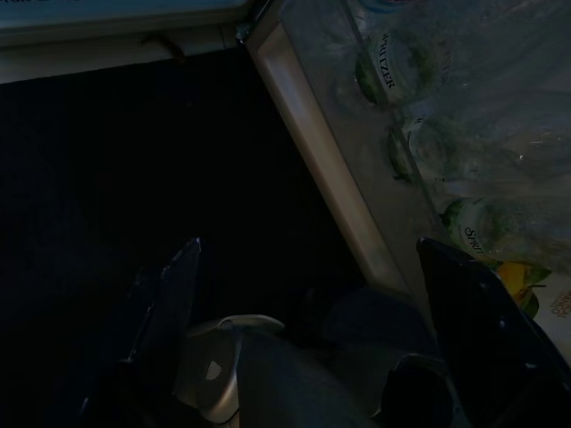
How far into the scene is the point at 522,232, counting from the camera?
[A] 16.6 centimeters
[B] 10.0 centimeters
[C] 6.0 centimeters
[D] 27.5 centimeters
D

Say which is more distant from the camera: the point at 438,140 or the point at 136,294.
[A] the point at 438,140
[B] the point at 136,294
A

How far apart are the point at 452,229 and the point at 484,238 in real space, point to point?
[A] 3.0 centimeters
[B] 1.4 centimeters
A

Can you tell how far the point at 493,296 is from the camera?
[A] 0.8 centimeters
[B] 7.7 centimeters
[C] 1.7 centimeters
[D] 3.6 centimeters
B

